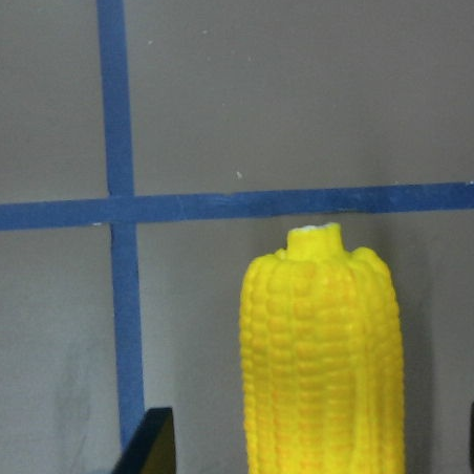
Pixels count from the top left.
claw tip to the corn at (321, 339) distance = 3.7cm
